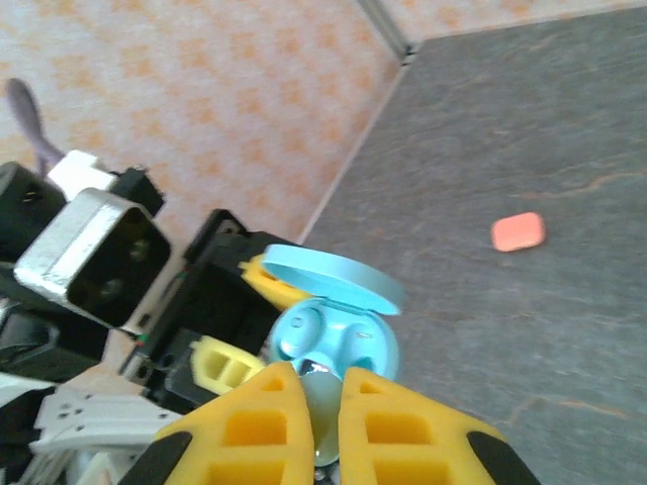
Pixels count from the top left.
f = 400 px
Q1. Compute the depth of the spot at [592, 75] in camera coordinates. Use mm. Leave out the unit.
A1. 541

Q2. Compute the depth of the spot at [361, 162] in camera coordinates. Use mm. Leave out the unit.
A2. 797

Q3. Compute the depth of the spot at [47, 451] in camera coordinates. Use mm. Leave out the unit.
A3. 427

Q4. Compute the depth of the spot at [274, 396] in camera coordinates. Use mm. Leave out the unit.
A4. 76

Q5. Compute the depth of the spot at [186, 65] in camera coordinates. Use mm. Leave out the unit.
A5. 672

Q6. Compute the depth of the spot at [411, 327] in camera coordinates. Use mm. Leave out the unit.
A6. 550

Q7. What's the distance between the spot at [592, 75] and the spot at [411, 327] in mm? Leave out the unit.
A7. 430

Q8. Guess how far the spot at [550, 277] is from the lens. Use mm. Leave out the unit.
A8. 459

